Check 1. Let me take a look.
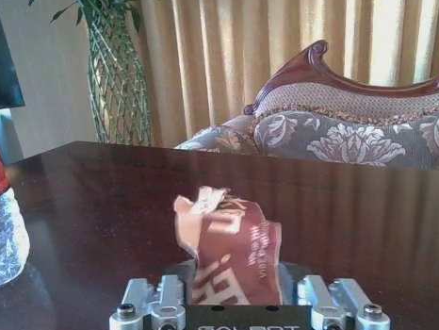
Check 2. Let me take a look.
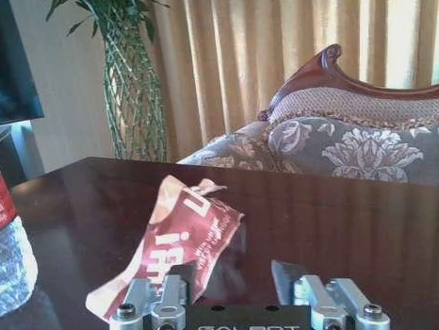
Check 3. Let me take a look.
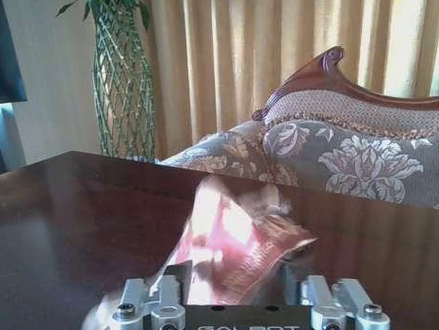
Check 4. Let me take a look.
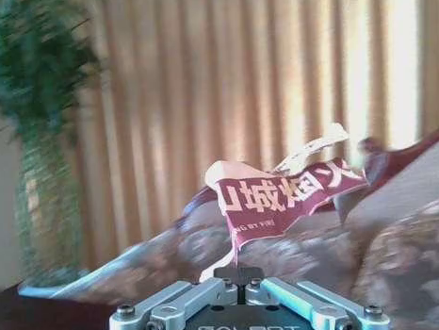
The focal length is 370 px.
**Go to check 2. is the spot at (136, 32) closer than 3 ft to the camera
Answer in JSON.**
{"value": false}

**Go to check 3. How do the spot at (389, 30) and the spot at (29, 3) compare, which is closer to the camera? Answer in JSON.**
{"value": "spot at (389, 30)"}

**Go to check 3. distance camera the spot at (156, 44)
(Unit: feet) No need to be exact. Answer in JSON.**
{"value_ft": 8}

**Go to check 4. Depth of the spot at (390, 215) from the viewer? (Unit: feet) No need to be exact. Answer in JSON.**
{"value_ft": 5}

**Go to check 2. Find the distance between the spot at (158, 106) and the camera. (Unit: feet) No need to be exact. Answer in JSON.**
{"value_ft": 7}

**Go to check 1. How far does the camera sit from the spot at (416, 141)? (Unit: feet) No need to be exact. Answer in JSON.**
{"value_ft": 4}

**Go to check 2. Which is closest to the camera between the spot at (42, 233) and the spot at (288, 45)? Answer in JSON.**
{"value": "spot at (42, 233)"}

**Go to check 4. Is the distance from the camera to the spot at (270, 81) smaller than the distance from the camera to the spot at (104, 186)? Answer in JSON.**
{"value": true}

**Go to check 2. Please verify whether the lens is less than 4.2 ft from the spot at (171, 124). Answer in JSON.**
{"value": false}

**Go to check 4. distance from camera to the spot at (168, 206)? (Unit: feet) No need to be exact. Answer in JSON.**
{"value_ft": 8}

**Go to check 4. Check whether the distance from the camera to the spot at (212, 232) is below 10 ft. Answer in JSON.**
{"value": true}

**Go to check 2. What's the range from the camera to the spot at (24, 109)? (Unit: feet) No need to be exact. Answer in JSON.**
{"value_ft": 7}

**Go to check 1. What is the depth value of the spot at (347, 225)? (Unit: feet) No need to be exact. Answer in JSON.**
{"value_ft": 1}

